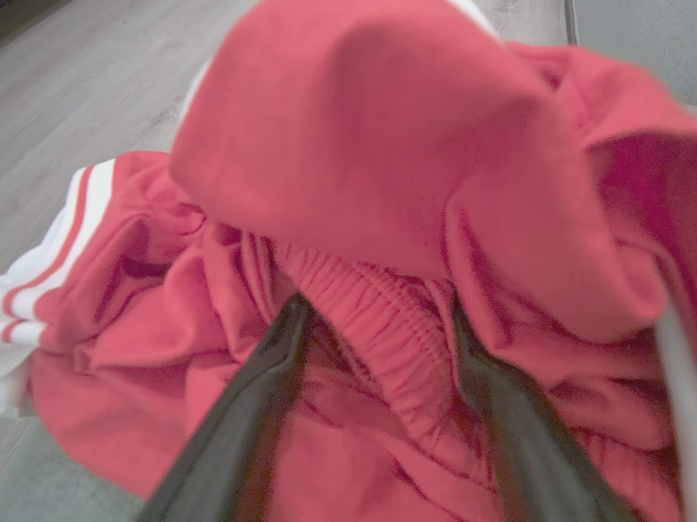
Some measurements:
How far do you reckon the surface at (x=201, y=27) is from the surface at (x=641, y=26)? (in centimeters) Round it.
Close to 123 cm.
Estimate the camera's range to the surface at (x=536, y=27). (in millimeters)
It's about 1014 mm away.
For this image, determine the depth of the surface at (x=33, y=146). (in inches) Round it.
36 in.
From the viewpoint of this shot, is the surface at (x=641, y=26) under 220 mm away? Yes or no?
No
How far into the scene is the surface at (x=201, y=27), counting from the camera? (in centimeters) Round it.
Roughly 119 cm.
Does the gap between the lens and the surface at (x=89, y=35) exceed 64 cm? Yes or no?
Yes
